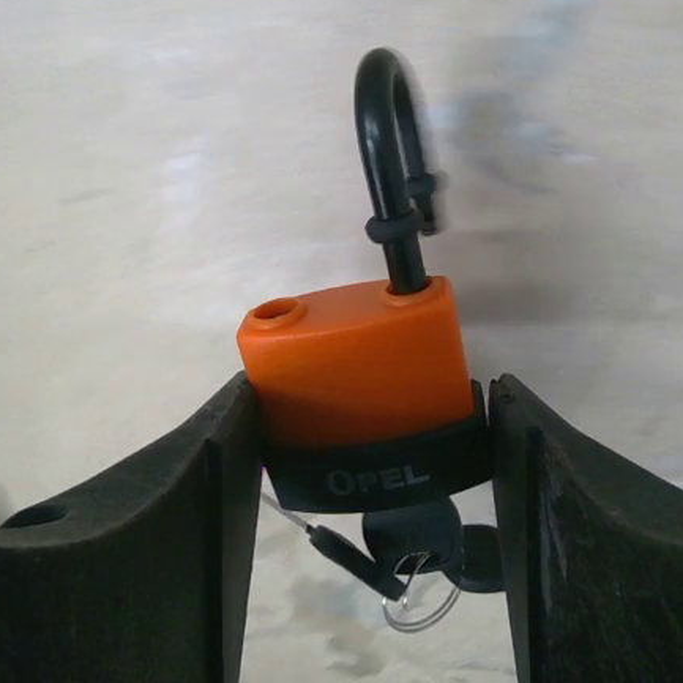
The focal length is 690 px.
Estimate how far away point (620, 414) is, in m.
0.177
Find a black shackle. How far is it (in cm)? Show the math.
Location: (404, 185)
Edges: (386, 48), (410, 292)
Apparent span = sqrt((410 - 386)^2 + (292 - 48)^2) = 245 px
True span: about 4.3 cm
Depth = focal length * true span / apparent span = 690 * 4.3 / 245 = 12.1 cm
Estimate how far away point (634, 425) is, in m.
0.178
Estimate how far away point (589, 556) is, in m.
0.071
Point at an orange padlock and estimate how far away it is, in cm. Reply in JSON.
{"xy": [352, 352], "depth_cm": 12.6}
